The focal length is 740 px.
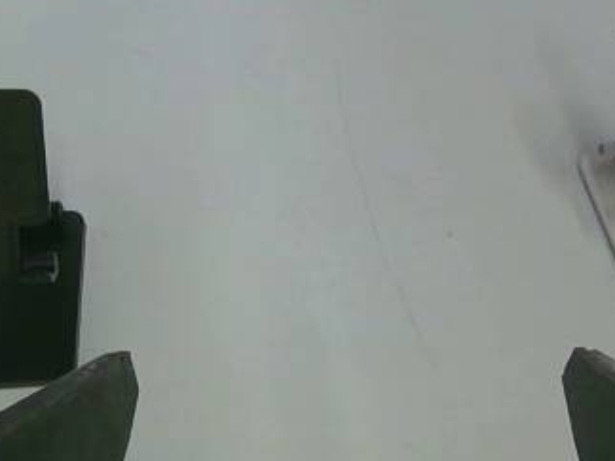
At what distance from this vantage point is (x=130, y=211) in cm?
48.9

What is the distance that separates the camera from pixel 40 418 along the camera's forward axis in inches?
4.27

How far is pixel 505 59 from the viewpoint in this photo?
23.40 inches

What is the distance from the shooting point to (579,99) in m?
0.58

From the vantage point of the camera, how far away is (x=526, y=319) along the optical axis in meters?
0.46

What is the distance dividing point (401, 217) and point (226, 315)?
0.450ft

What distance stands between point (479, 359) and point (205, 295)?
0.17m

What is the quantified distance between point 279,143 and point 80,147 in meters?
0.14

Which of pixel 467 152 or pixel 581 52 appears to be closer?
pixel 467 152

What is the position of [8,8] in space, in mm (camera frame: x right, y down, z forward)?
(-226, -168, 583)

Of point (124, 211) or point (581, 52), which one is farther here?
point (581, 52)

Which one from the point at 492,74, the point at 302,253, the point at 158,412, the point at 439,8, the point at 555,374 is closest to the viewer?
the point at 158,412

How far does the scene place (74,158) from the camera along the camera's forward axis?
509 mm

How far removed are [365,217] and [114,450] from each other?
372mm

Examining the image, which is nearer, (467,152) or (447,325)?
(447,325)

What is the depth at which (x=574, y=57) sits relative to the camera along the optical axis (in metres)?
0.60

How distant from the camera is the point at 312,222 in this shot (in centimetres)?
49.4

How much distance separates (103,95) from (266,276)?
188 millimetres

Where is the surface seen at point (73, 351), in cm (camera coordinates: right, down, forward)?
(-13.2, 6.9, 42.7)

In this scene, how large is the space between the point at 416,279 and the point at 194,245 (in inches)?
5.65

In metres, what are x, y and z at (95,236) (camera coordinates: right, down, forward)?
(-0.133, 0.004, 0.477)

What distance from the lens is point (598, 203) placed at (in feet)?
1.69

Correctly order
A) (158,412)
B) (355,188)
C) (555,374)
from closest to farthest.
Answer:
1. (158,412)
2. (555,374)
3. (355,188)
